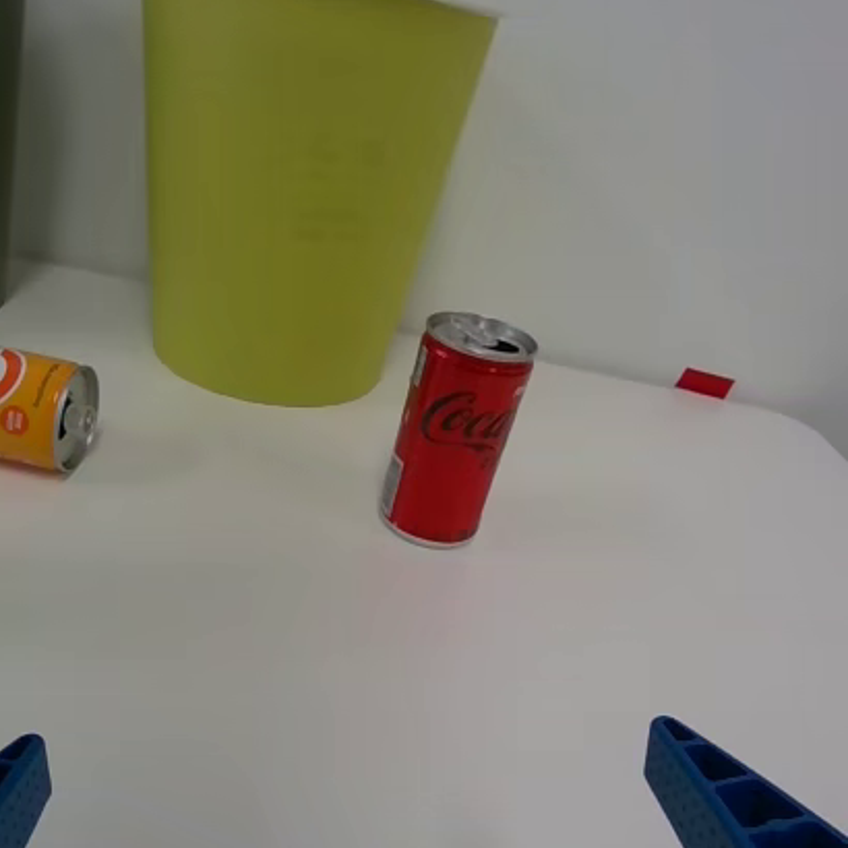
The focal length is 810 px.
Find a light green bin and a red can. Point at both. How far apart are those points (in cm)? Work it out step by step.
Light green bin: pixel (298, 166), depth ≈ 41.2 cm
Red can: pixel (466, 385), depth ≈ 35.3 cm
Offset across the image ≈ 14.4 cm
Depth offset = 41.2 − 35.3 = 5.9 cm
Distance = √(offset across the image² + depth offset²) = √(14.4² + 5.9²) = 15.6 cm
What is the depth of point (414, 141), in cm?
42.4
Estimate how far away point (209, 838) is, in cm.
24.8
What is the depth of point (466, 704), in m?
0.317
